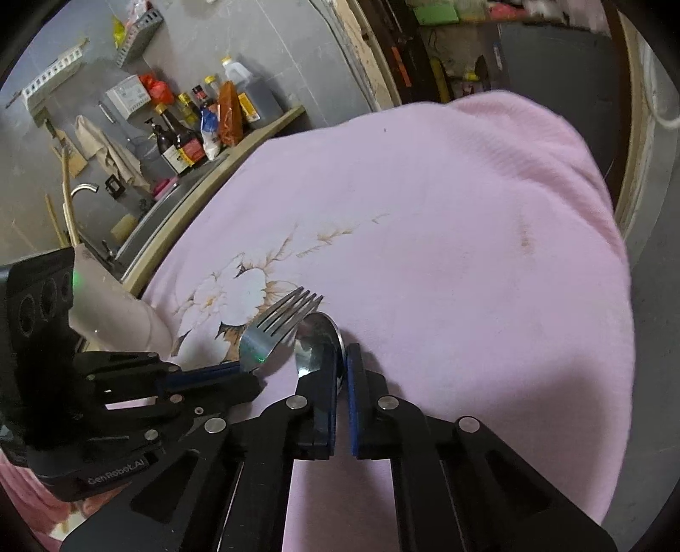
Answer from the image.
Prompt: What's the 3D distance the counter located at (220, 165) to the fork located at (271, 329)?
Response: 0.544m.

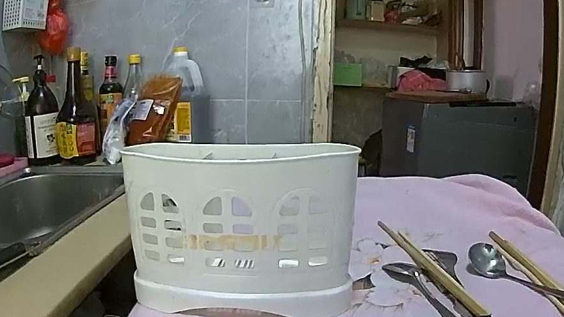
Prompt: What's the 3D distance the sink located at (29, 205) to the white utensil holder located at (242, 225)?
Response: 0.688m.

